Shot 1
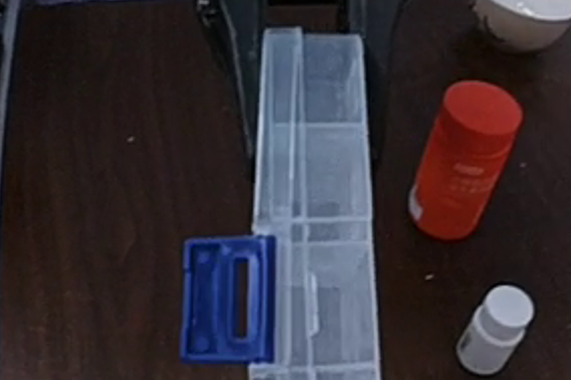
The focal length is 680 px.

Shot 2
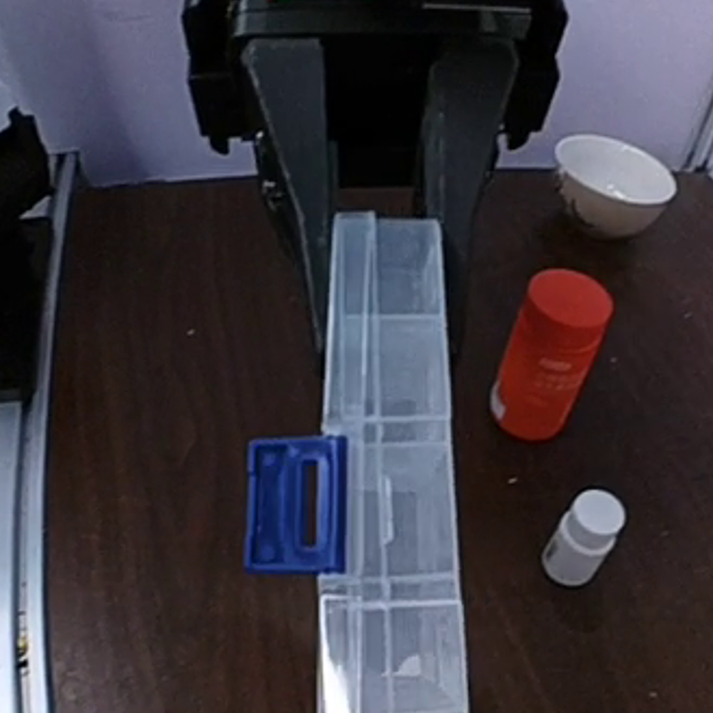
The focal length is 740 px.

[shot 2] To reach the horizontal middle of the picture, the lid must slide left.
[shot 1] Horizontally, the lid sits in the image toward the right.
